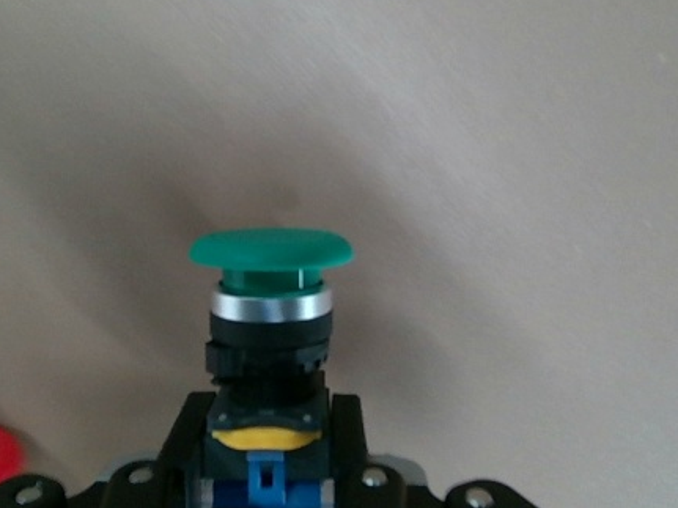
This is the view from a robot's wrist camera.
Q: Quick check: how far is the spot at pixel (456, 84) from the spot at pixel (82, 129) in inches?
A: Roughly 4.6 in
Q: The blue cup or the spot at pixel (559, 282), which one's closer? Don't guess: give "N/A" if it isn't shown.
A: N/A
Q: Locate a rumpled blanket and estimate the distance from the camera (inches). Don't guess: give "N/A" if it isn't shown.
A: N/A
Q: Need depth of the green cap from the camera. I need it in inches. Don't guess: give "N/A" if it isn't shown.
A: Roughly 5.5 in
